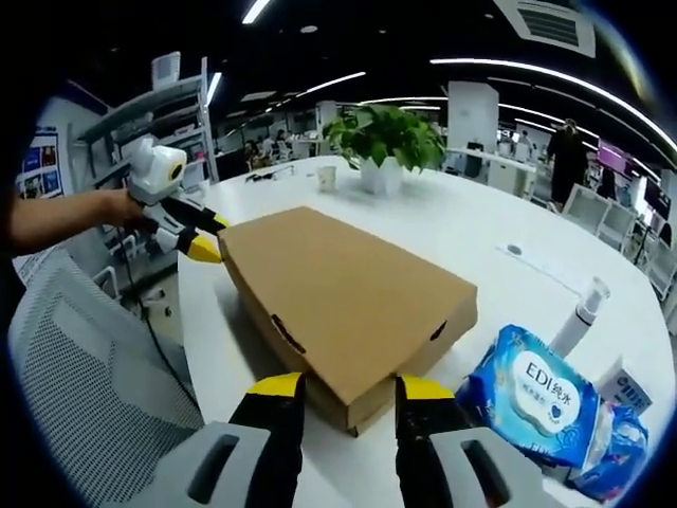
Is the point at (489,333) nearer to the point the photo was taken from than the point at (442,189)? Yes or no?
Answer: yes
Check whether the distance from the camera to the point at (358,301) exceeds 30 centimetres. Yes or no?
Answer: no
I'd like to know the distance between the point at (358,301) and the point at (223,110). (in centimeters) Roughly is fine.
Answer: approximately 677 centimetres
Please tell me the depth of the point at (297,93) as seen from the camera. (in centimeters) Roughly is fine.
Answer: approximately 464 centimetres
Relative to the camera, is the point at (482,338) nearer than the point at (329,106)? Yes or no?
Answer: yes
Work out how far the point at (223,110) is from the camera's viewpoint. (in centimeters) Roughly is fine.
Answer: approximately 414 centimetres
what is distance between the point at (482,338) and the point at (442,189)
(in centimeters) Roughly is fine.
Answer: approximately 67 centimetres
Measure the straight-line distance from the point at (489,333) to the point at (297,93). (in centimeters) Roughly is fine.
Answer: approximately 684 centimetres
